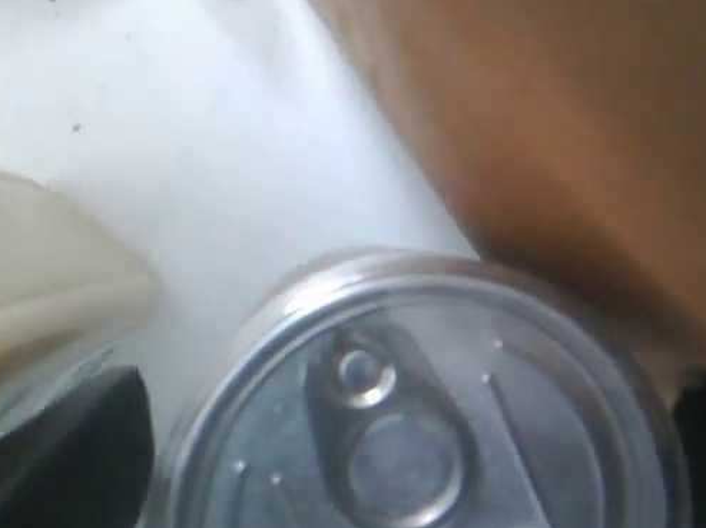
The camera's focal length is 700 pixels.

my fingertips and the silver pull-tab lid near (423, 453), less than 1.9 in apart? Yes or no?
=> Yes
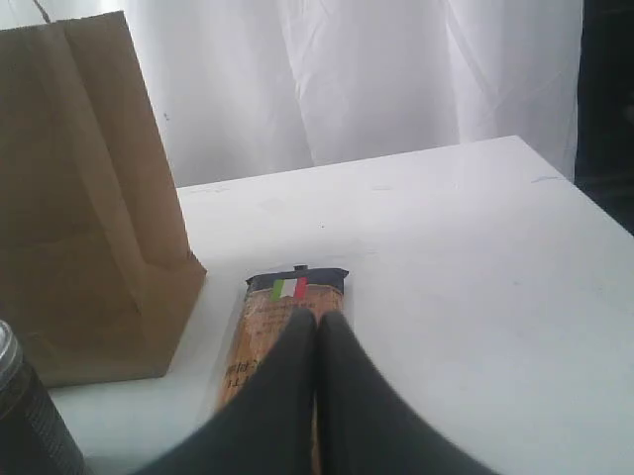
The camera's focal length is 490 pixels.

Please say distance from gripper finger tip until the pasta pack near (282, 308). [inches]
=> 11.8
